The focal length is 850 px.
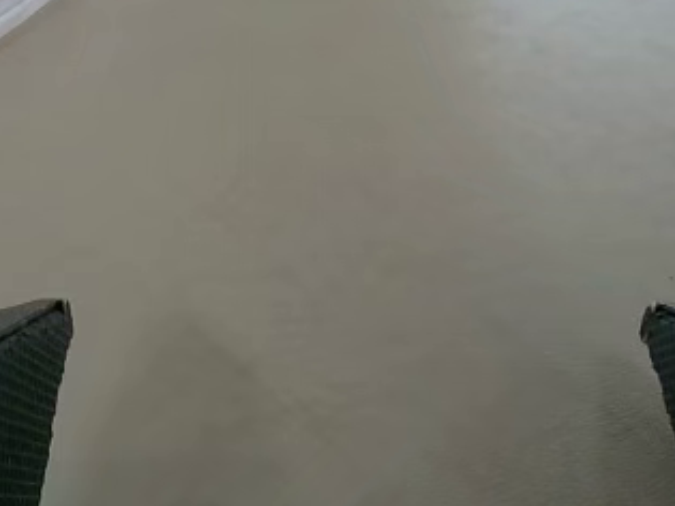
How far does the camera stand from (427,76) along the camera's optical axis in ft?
0.51

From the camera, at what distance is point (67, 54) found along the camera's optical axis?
163 mm

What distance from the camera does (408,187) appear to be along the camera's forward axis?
5.41 inches

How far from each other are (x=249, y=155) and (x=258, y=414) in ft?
0.17

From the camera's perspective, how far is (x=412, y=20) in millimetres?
165

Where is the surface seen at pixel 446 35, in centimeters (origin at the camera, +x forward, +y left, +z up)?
(16.1, -2.0, 4.1)

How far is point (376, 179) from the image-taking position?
0.14 meters

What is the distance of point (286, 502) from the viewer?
4.11 inches

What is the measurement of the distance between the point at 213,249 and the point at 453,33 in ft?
0.21

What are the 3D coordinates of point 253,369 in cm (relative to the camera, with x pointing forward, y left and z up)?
(11.7, 1.2, -1.6)

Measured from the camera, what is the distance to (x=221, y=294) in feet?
0.42

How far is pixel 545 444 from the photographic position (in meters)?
0.11

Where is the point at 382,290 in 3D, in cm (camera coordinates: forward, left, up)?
(12.5, -0.7, -0.5)

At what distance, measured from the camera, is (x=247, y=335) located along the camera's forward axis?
12.1cm

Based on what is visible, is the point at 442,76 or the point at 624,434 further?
the point at 442,76

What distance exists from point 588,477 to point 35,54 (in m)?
0.12

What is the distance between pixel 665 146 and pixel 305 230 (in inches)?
2.30

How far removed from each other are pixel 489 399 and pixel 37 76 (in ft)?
0.35

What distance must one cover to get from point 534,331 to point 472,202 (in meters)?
0.03
